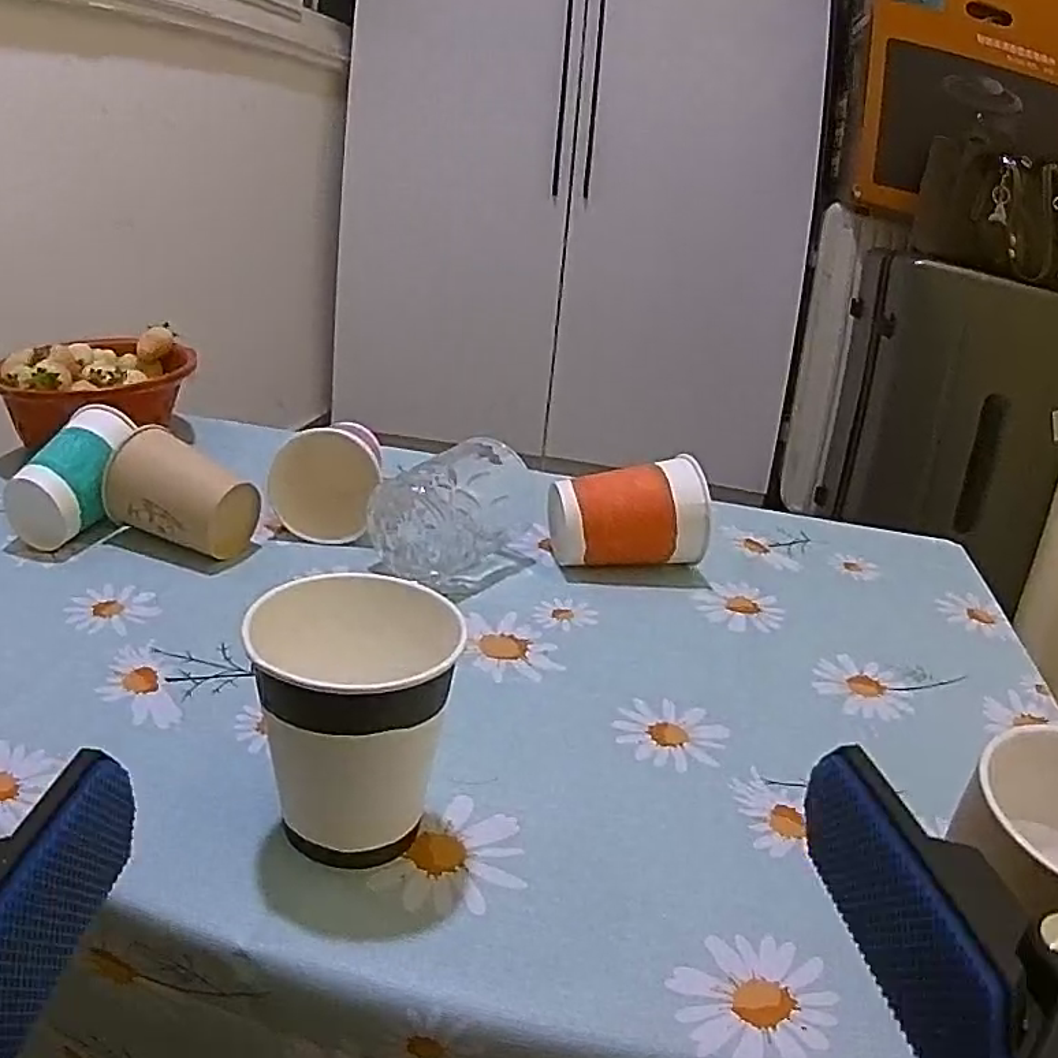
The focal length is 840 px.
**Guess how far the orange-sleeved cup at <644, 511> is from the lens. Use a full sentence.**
Relative to the camera, the orange-sleeved cup at <644, 511> sits at a depth of 50.8 centimeters.

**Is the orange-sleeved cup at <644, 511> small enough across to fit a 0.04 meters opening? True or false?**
false

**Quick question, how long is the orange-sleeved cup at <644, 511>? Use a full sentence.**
A ruler laid along the orange-sleeved cup at <644, 511> would read about 10.3 centimeters.

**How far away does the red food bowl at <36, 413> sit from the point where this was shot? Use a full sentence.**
The distance between the lens and the red food bowl at <36, 413> is 59.1 centimeters.

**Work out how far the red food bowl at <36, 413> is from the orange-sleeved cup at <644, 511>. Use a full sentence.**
The distance of the red food bowl at <36, 413> from the orange-sleeved cup at <644, 511> is about 45.9 centimeters.

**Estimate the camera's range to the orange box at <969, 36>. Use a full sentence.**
The orange box at <969, 36> appears at a camera distance of 105.5 centimeters.

